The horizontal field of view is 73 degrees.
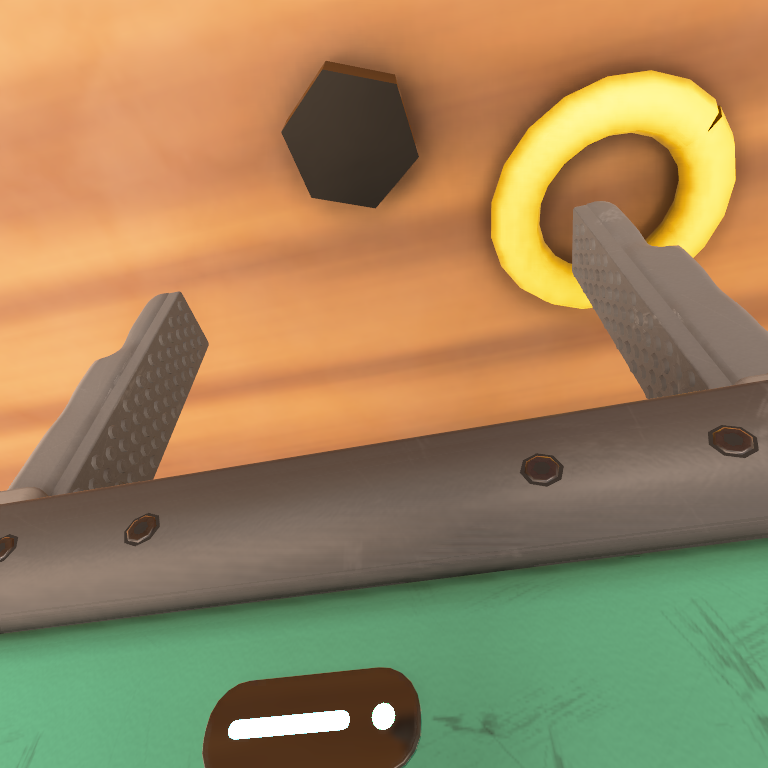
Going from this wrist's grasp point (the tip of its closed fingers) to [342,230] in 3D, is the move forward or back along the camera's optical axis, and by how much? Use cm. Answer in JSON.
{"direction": "forward", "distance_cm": 3.0}

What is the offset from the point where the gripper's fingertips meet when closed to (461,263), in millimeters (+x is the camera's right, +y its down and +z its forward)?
(31, -14, 39)

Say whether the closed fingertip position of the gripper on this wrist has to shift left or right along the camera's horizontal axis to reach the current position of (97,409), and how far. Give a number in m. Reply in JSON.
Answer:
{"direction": "left", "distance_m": 0.059}

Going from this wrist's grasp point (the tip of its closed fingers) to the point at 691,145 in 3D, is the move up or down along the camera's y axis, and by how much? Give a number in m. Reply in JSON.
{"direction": "up", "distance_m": 0.039}

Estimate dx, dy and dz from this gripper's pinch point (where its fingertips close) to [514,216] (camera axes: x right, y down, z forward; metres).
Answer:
(0.043, -0.023, 0.012)

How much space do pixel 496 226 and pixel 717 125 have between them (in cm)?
6.6

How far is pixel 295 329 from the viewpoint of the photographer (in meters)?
0.206

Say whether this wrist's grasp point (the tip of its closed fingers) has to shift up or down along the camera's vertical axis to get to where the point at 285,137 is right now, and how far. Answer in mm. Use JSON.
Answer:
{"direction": "up", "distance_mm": 41}

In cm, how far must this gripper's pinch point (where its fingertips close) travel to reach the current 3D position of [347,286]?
4.6

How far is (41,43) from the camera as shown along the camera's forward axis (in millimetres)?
143

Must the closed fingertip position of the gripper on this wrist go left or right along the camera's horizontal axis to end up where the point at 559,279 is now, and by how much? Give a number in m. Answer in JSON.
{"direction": "right", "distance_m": 0.063}

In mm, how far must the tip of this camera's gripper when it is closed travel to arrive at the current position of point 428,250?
44

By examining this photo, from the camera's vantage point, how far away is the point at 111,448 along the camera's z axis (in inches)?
4.25

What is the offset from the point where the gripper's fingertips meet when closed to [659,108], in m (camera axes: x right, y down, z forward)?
(0.078, -0.046, -0.008)

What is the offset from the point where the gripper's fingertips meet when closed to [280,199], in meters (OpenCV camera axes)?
(-0.032, -0.032, 0.023)

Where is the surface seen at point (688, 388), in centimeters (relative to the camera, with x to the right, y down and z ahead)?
(5.2, 0.1, 8.8)

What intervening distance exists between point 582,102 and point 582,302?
0.065 meters

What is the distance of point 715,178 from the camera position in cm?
15.5

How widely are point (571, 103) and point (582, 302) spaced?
0.065 m

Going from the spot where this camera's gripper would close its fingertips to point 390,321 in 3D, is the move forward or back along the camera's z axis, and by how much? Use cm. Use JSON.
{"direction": "forward", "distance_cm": 5.5}
